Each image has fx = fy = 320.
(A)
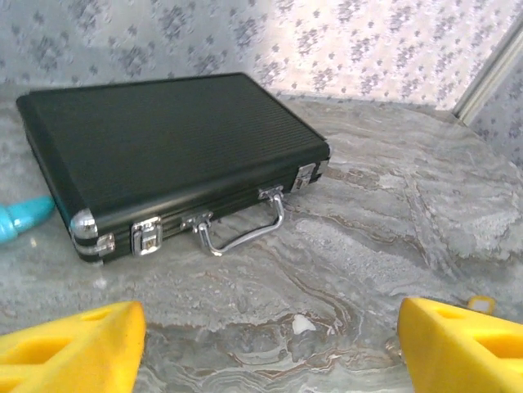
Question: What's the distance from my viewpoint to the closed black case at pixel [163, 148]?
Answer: 12.5 inches.

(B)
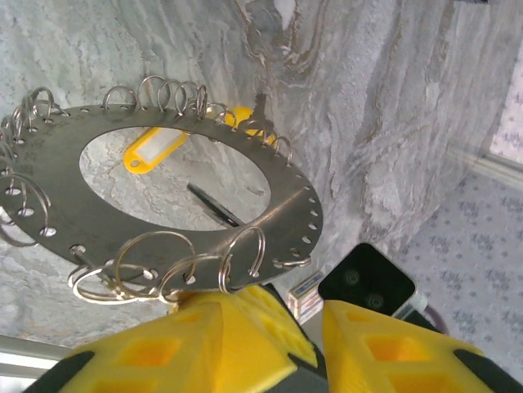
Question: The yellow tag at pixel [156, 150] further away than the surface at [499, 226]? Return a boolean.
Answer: False

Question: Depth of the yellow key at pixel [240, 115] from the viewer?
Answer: 9.6 inches.

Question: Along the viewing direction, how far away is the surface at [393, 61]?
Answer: 13.2 inches.

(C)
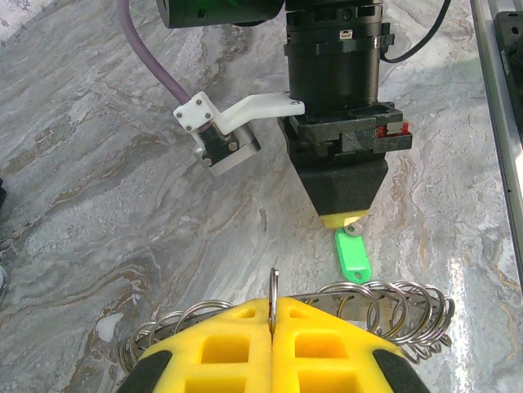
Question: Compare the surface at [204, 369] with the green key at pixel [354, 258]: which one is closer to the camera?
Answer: The surface at [204, 369].

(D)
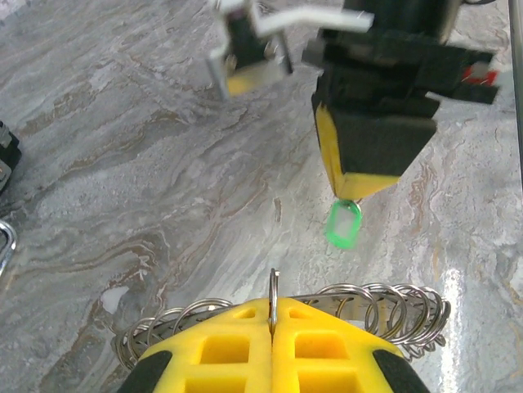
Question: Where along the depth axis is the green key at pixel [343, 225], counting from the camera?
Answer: 9.2 inches.

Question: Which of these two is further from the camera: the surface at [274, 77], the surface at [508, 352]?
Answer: The surface at [508, 352].

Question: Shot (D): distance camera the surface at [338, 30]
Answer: 5.9 inches.

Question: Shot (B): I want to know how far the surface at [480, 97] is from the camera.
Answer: 21.1 inches.

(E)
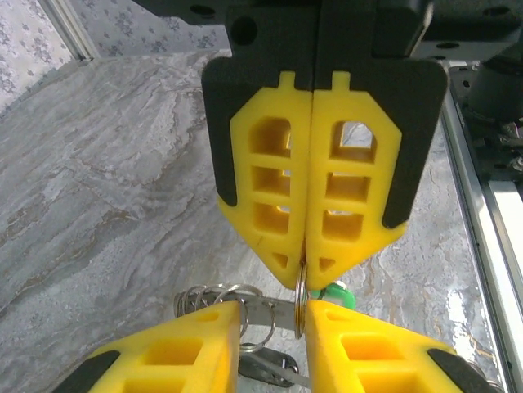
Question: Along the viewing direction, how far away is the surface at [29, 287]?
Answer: 12.4 inches.

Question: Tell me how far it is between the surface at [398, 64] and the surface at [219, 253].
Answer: 10.4 inches.

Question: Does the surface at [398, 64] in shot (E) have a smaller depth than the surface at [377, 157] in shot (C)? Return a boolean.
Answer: True

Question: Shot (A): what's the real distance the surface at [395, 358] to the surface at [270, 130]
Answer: 10.6 inches.

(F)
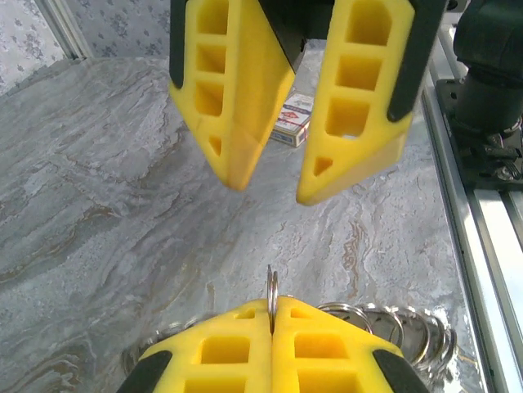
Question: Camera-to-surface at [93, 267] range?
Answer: 11.8 inches.

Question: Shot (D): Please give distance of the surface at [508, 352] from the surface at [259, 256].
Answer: 7.1 inches.

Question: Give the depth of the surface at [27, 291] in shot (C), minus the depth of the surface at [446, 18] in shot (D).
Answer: 4.8 inches.

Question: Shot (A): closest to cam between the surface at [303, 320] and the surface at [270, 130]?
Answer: The surface at [303, 320].

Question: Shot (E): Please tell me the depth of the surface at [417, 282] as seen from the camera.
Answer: 10.0 inches.

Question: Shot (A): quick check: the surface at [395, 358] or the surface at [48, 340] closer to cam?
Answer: The surface at [48, 340].

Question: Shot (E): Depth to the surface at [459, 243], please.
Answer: 10.6 inches.

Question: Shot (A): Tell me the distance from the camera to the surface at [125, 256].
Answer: 11.6 inches.

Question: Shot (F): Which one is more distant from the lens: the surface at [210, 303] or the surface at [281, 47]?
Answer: The surface at [210, 303].

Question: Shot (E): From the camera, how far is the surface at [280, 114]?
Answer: 2.9 inches.

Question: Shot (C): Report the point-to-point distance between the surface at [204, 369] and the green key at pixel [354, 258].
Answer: 8.0 inches.

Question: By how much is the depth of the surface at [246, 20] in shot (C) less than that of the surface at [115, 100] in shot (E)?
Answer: 14.6 inches.

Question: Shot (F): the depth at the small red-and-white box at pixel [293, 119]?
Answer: 15.5 inches.

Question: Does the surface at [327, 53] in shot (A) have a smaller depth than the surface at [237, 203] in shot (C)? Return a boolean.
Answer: False

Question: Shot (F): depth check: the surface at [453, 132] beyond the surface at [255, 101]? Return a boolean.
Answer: True

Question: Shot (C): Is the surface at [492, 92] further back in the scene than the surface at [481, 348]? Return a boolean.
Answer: True

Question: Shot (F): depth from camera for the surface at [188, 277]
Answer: 11.1 inches.

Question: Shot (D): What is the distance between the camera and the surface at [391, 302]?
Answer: 5.5 inches.

